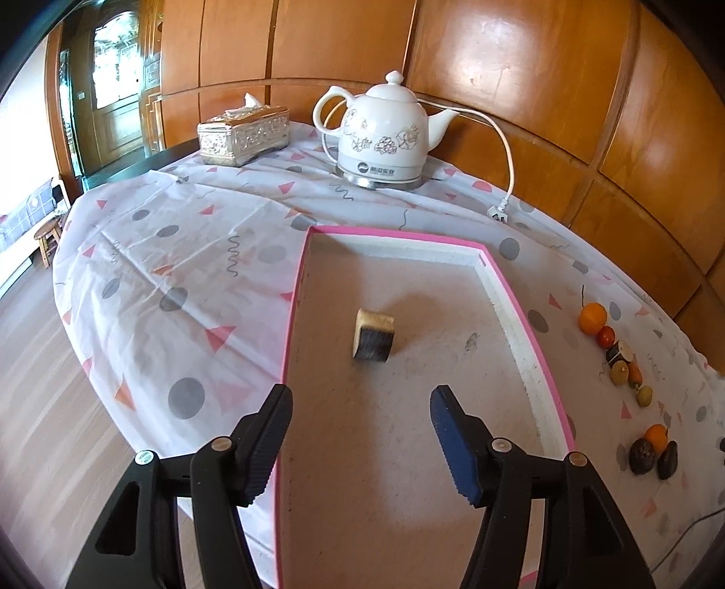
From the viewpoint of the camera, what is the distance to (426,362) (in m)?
0.20

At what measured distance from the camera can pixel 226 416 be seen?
0.523 feet

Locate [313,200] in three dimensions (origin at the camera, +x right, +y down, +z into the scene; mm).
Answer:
(-63, -153, 346)

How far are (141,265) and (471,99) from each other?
570 mm

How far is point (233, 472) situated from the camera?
65 mm

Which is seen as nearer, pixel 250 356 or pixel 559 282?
pixel 250 356

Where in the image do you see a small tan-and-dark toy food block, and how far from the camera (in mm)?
(373, 335), 180 mm

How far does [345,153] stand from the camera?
1.294 ft

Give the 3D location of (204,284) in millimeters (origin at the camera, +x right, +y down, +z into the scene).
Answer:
(-147, -29, 233)

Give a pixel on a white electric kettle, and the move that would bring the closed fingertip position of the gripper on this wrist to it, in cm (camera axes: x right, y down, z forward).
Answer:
(385, 136), offset (3.8, -29.7, 21.6)

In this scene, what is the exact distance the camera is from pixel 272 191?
0.37 metres

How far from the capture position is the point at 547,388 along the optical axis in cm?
17.2

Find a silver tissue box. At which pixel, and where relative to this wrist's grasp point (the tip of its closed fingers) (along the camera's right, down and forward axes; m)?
(245,134), offset (-0.215, -0.375, 0.279)

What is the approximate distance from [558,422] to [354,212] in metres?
0.32

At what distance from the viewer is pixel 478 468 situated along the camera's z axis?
0.07 metres

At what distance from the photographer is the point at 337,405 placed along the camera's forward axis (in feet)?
0.57

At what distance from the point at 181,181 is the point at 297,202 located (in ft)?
0.85

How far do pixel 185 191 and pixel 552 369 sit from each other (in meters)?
0.56

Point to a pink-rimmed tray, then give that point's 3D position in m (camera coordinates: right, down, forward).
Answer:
[399, 234], at (0.040, -0.083, 0.275)

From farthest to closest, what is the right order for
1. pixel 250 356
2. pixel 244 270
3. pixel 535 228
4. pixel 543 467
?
pixel 535 228
pixel 244 270
pixel 250 356
pixel 543 467

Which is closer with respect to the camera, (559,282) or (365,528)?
(365,528)

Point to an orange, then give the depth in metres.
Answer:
[592, 318], 0.249 metres
